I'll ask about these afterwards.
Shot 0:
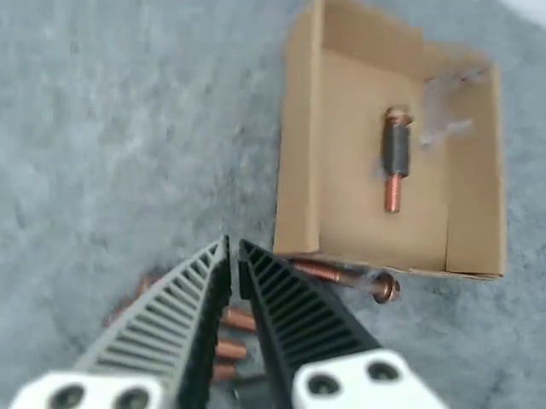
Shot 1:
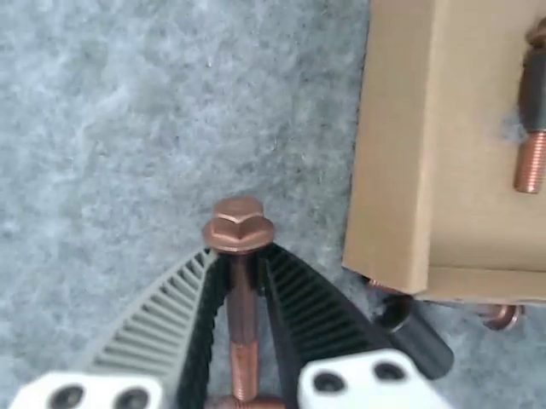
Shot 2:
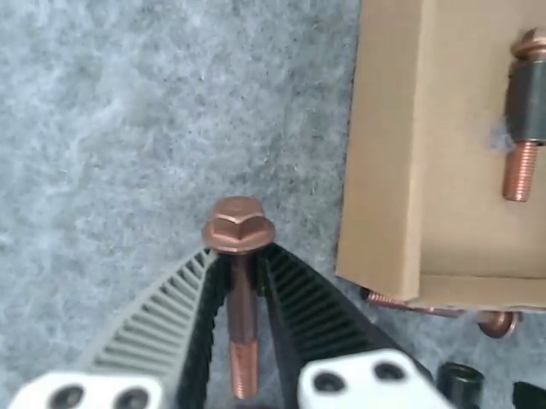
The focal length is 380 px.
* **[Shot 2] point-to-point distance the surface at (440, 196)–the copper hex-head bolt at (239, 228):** 104 millimeters
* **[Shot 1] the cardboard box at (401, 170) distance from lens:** 122 millimeters
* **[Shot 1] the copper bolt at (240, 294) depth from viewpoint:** 120 millimeters
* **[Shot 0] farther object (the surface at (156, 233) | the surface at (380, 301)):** The surface at (380, 301)
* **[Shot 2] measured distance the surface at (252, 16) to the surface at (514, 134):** 129 millimeters
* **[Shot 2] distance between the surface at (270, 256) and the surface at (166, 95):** 71 millimeters
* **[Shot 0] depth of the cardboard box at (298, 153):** 215 millimeters
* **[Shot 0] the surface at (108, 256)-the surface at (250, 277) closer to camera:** The surface at (250, 277)
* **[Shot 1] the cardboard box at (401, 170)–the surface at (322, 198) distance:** 37 millimeters
